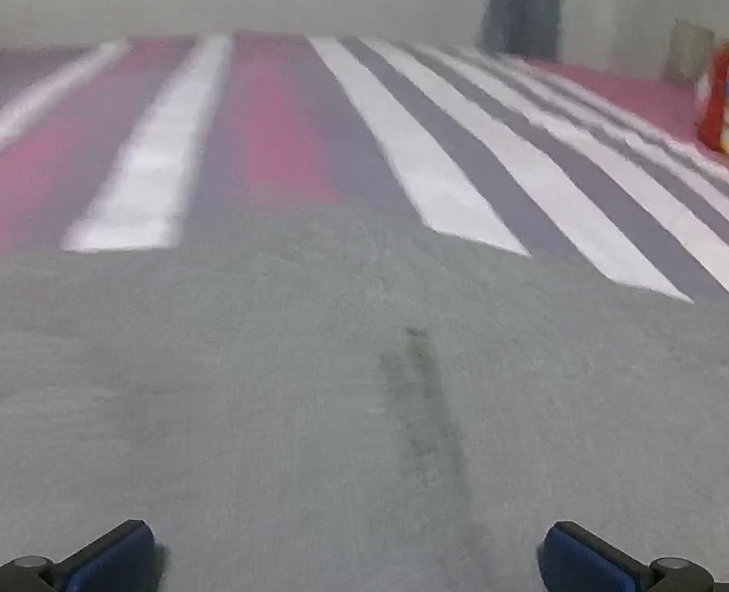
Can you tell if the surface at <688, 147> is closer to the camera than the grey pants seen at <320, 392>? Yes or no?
no
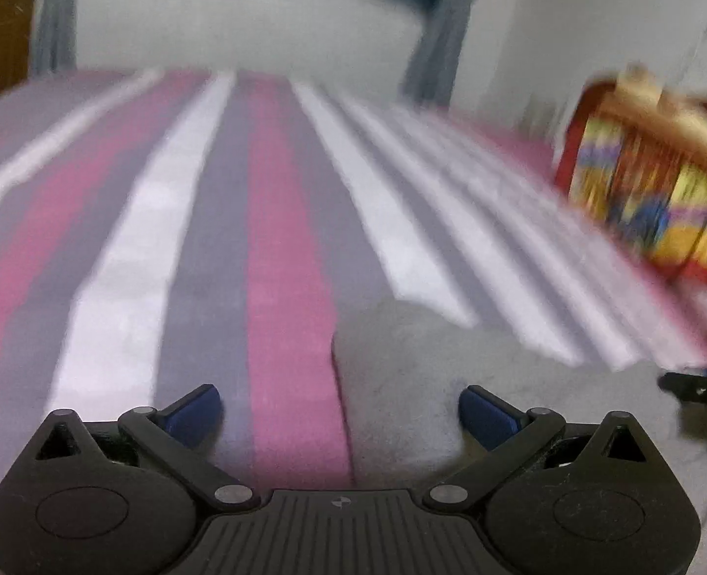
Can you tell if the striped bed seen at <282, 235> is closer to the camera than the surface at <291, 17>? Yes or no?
yes
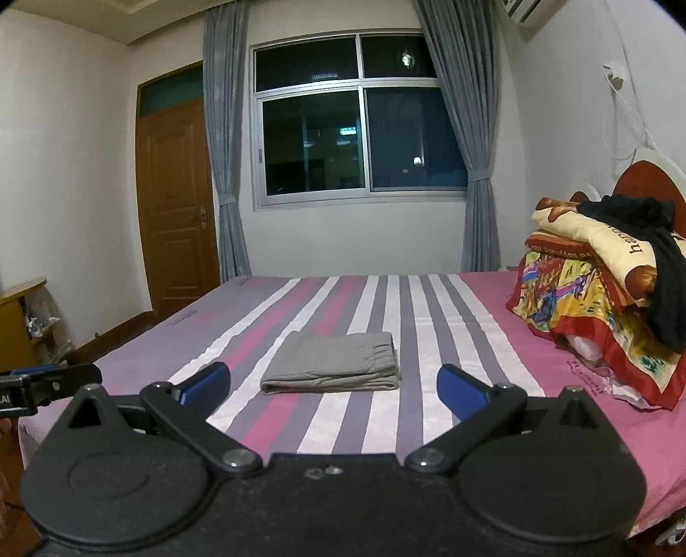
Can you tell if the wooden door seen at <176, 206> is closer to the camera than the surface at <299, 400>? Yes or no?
no
